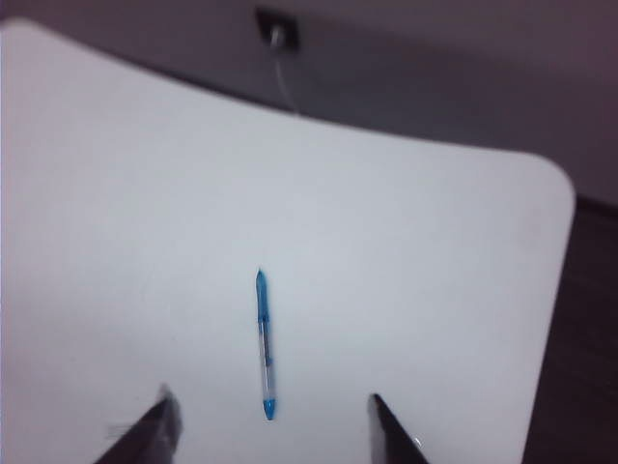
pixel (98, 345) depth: 43 centimetres
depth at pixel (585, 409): 102 centimetres
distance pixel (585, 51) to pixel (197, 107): 59 centimetres
